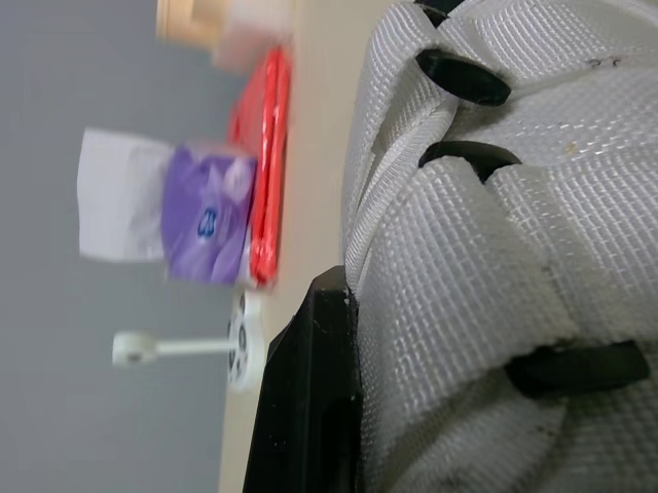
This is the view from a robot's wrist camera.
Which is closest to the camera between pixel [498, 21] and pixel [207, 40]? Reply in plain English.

Looking at pixel [498, 21] and pixel [207, 40], the camera sits closer to pixel [498, 21].

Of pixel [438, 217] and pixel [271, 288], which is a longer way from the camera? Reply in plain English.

Between pixel [438, 217] and pixel [271, 288], the more distant from the lens is pixel [271, 288].

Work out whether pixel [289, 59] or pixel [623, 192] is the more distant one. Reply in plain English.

In this photo, of pixel [289, 59] and pixel [623, 192], the more distant one is pixel [289, 59].

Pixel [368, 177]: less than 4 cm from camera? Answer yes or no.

No

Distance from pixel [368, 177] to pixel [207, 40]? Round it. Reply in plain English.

The Euclidean distance from pixel [207, 40] to pixel [368, 177] measures 49 cm.

